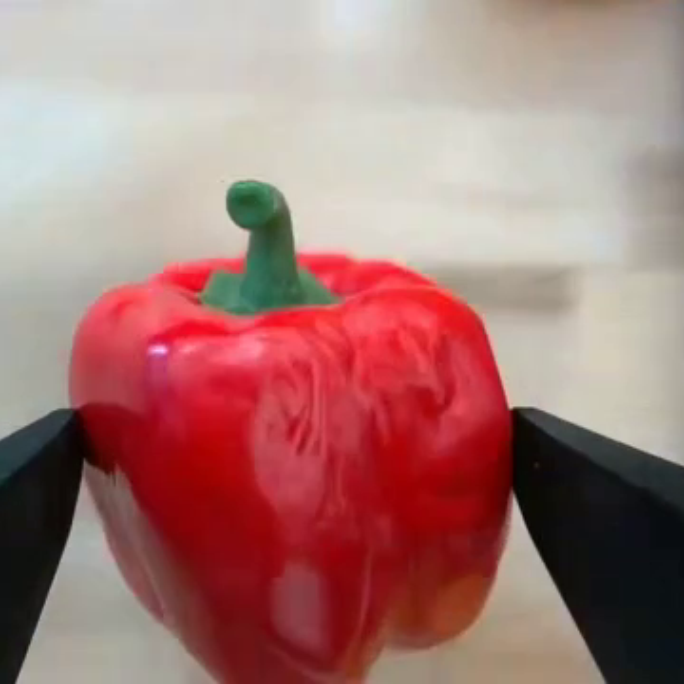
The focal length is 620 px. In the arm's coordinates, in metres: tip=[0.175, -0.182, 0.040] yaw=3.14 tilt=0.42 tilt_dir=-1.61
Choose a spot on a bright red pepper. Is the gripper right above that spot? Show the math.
Bright red pepper: at (293, 504)
Going straight down, the gripper lands at: (315, 447)
Error right in the image ≈ -0.006 m
Error up in the image ≈ -0.005 m
Image right, in the arm's axes = (cos(yaw), sin(yaw)) = (cos(3.14), sin(3.14)) = (-1.000, 0.002)
Image up, in the arm's axes = (-sin(yaw), cos(yaw)) = (-0.002, -1.000)
Move = error right × image right + error up × image up = -0.006 × (-1.000, 0.002) + (-0.005) × (-0.002, -1.000) = (0.006, 0.005) m
Goal = tip + move = (0.175, -0.182) + (0.006, 0.005) = (0.181, -0.177) m
Distance to move = √(0.006² + 0.005²) = 0.008 m
Lined up (within 0.02 m)? 0.008 < 0.02, so yes
